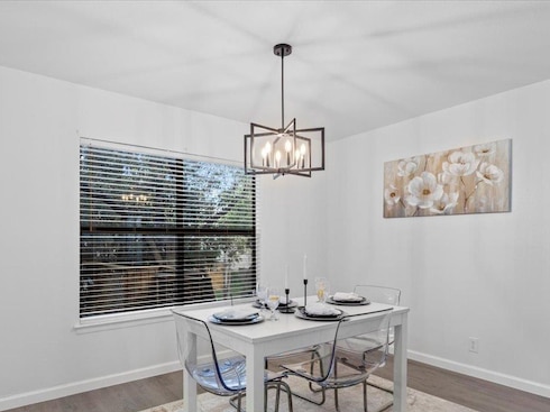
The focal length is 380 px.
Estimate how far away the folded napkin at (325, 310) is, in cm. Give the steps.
Endpoints: (304, 311), (341, 311)
Real size ~ 22.0 cm
Size in pixels = 341 - 304 = 37 px
Distance from the camera = focal length * real size / size in pixels = 380 * 22.0 / 37 = 225.9 cm
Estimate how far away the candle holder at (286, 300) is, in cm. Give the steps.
Endpoints: (286, 287), (287, 313)
Real size ~ 17.1 cm
Size in pixels = sqrt((287 - 286)**2 + (313 - 287)**2) = 26 px
Distance from the camera = focal length * real size / size in pixels = 380 * 17.1 / 26 = 249.9 cm
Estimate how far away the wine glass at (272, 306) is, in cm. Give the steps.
Endpoints: (270, 289), (269, 318)
Real size ~ 17.7 cm
Size in pixels = sqrt((270 - 269)**2 + (318 - 289)**2) = 29 px
Distance from the camera = focal length * real size / size in pixels = 380 * 17.7 / 29 = 231.9 cm
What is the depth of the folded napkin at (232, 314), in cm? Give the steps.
Endpoints: (212, 315), (258, 313)
Real size ~ 26.7 cm
Size in pixels = sqrt((258 - 212)**2 + (315 - 313)**2) = 46 px
Distance from the camera = focal length * real size / size in pixels = 380 * 26.7 / 46 = 220.6 cm
